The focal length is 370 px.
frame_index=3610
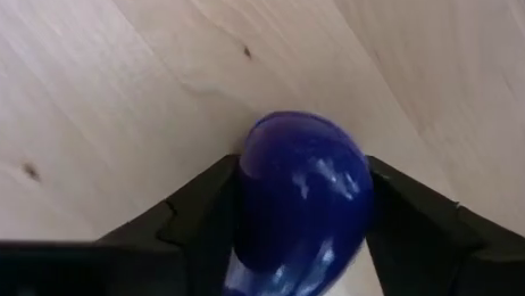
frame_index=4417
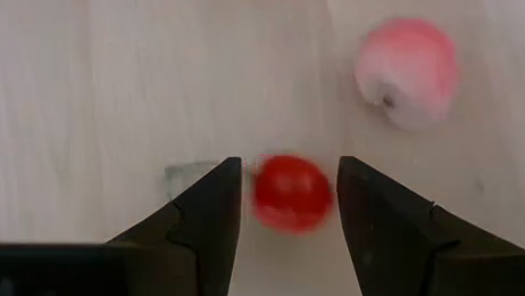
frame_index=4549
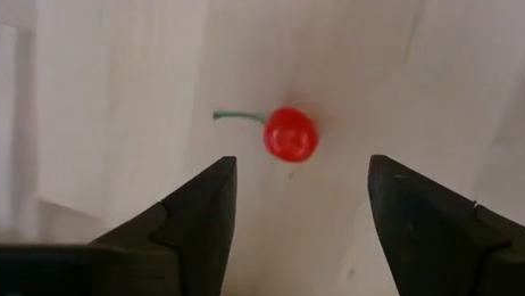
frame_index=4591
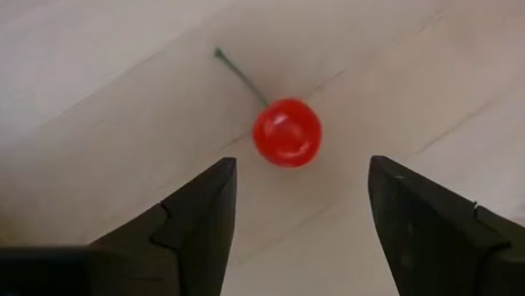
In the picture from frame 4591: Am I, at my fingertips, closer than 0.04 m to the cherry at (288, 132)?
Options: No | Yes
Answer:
Yes
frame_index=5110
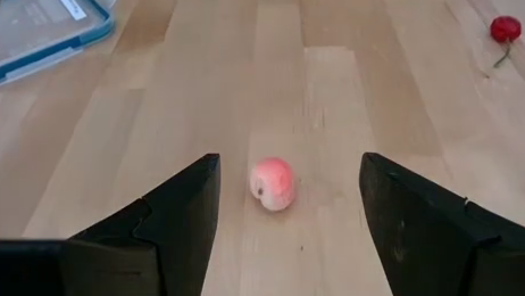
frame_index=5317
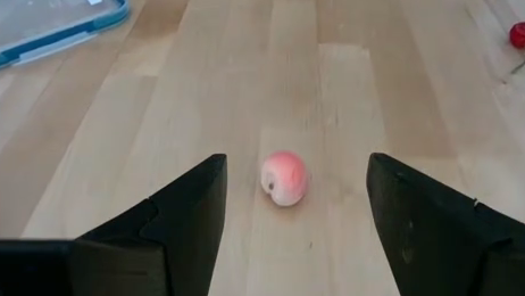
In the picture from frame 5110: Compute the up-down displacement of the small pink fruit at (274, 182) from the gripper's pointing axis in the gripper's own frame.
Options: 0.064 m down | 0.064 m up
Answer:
0.064 m down
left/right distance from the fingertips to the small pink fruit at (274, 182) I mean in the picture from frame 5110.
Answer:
0.001 m to the left
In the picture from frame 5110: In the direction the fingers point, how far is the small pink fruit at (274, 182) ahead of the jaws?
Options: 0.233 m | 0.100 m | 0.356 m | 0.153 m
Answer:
0.100 m
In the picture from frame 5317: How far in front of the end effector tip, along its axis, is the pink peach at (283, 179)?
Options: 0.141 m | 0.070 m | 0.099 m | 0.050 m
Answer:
0.099 m
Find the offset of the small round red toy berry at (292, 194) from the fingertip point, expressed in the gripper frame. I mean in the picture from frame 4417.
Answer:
0.001 m to the left, 0.003 m down, 0.006 m back
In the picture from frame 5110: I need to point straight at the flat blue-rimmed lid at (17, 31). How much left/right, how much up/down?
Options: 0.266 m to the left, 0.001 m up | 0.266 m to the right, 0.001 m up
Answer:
0.266 m to the left, 0.001 m up
